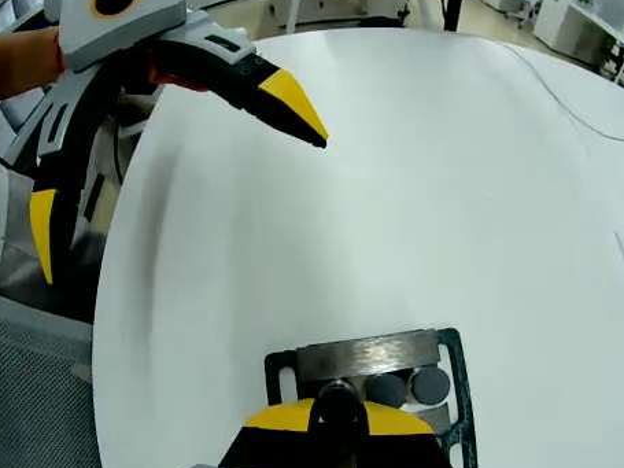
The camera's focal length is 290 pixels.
* **the surface at (158,323) vs the surface at (309,358) nearer:** The surface at (309,358)
* **deeper of the surface at (329,264) and the surface at (429,376):** The surface at (329,264)
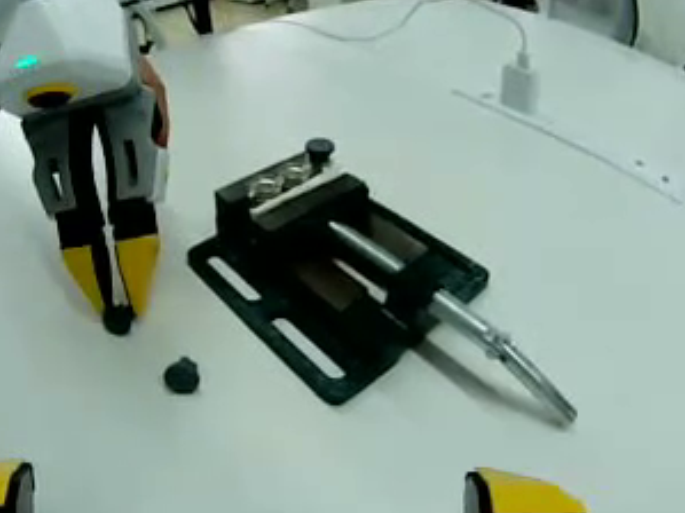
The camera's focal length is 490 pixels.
* **the surface at (33,85) vs the surface at (429,166) nearer:** The surface at (33,85)
* **deeper of the surface at (37,443) and the surface at (438,81):** The surface at (438,81)
